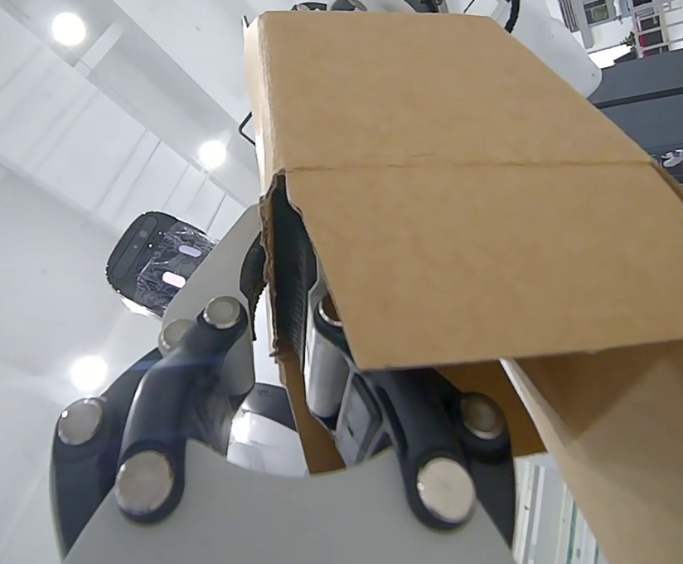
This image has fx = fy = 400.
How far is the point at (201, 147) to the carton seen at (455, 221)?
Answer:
3.93 m
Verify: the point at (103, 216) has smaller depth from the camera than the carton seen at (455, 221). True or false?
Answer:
false
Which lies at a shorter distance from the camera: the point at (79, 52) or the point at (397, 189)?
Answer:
the point at (397, 189)
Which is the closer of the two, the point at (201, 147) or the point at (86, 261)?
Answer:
the point at (86, 261)
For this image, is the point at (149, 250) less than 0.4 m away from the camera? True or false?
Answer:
false
